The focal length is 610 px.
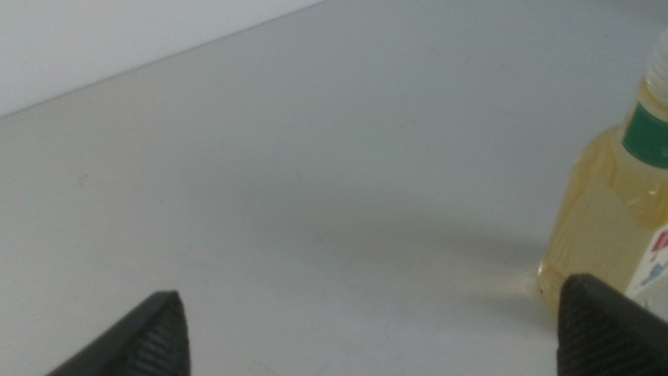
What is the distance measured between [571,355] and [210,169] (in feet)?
1.352

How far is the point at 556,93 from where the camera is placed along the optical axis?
20.41 inches

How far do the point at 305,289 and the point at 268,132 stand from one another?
161 mm

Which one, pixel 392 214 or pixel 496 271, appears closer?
pixel 496 271

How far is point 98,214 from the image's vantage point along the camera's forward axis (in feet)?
1.554

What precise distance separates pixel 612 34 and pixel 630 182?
0.347m

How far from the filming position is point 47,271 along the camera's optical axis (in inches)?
17.43

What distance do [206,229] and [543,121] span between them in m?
0.283

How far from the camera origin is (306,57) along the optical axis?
1.908 ft

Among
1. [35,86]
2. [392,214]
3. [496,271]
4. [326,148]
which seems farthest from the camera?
[35,86]

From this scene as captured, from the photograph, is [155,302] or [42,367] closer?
[155,302]

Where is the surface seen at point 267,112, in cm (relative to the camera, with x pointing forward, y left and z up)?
(53.6, 5.8, 6.6)

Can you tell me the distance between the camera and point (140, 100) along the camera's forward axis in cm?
56.5

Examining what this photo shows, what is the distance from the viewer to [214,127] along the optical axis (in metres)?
0.529

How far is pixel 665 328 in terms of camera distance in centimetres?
9.1

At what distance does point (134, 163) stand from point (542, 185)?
0.325m

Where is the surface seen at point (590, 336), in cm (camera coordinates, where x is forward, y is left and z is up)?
(10.2, -4.3, -2.5)

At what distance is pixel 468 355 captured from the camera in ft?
1.215

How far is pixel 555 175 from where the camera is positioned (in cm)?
45.9

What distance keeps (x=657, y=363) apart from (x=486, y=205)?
0.370 metres

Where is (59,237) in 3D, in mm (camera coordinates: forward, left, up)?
(462, 201, -36)

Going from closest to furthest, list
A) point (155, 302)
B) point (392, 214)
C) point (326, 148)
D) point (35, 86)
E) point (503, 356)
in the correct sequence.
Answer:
point (155, 302)
point (503, 356)
point (392, 214)
point (326, 148)
point (35, 86)

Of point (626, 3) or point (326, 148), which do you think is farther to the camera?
point (626, 3)
